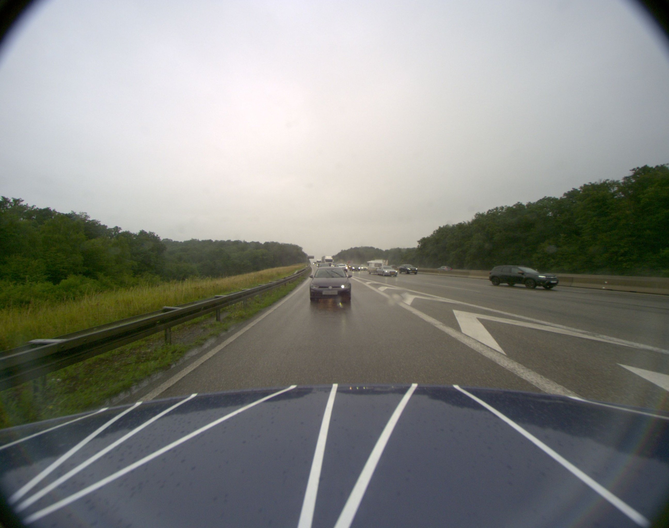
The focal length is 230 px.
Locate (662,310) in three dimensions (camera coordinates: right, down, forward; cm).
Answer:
(1263, 169, 907)

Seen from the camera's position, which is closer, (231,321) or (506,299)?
(231,321)

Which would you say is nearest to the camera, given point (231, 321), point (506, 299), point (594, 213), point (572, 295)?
point (231, 321)

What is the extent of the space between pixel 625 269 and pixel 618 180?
25.3 meters

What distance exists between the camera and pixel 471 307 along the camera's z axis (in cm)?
882

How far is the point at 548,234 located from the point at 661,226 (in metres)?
26.2

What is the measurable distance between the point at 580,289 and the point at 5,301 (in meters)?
33.7

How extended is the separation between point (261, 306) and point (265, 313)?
1.51 metres

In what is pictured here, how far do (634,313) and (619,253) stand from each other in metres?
57.4

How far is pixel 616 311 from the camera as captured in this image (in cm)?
861

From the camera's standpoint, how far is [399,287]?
1589cm

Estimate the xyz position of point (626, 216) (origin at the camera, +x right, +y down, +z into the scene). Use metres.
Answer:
(55.62, -9.63, 44.97)

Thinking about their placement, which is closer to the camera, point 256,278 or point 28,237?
point 256,278

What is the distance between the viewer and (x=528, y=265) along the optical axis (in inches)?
2919

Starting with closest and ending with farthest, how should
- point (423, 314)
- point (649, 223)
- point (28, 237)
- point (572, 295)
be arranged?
point (423, 314), point (572, 295), point (28, 237), point (649, 223)

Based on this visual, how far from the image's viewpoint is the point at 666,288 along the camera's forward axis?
1416cm

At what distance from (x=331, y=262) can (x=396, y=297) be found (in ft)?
208

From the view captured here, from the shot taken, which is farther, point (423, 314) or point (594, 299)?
point (594, 299)

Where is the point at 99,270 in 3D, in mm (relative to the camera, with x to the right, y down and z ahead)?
(-39259, 564, 38963)

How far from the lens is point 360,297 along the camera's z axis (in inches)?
460

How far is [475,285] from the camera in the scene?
63.0ft

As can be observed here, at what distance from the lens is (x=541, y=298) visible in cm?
1168

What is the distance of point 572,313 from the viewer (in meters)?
8.07
